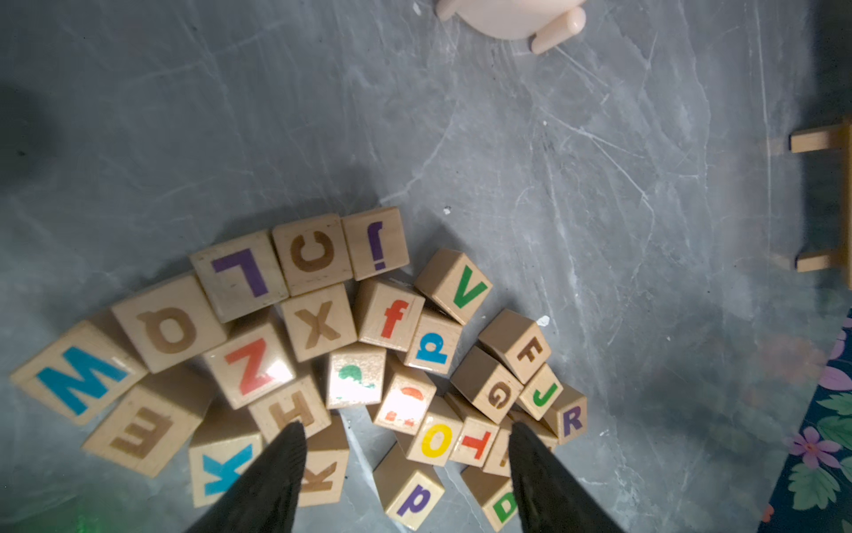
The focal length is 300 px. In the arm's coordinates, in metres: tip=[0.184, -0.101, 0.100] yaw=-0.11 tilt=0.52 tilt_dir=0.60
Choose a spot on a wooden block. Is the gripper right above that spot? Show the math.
Wooden block: pixel (238, 269)
Going straight down, the gripper lands at: (364, 358)
Error right in the image ≈ -0.052 m
Error up in the image ≈ 0.046 m
Image right, in the arm's axes = (cos(yaw), sin(yaw)) = (cos(-0.11), sin(-0.11)) = (0.994, -0.110)
Image up, in the arm's axes = (-sin(yaw), cos(yaw)) = (0.110, 0.994)
Move = error right * image right + error up * image up = -0.052 * (0.994, -0.110) + 0.046 * (0.110, 0.994) = (-0.047, 0.051) m
New position = tip + move = (0.184, -0.101) + (-0.047, 0.051) = (0.137, -0.050) m
Length of the move = sqrt((-0.047)^2 + 0.051^2) = 0.069 m
Lined up (within 0.02 m)? 0.069 >= 0.02, so no
